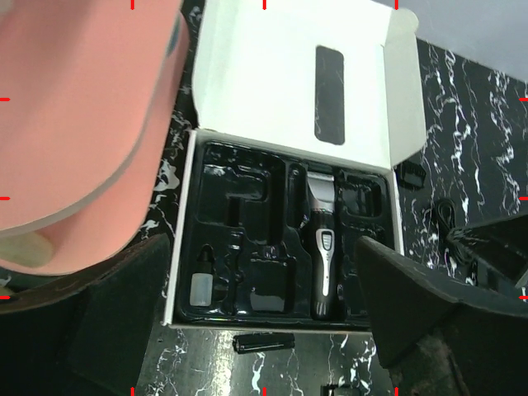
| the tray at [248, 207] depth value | 39.9 centimeters. |
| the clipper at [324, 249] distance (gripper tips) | 23.9 centimeters. |
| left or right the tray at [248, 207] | Left. |
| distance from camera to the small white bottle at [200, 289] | 31.7 centimeters. |
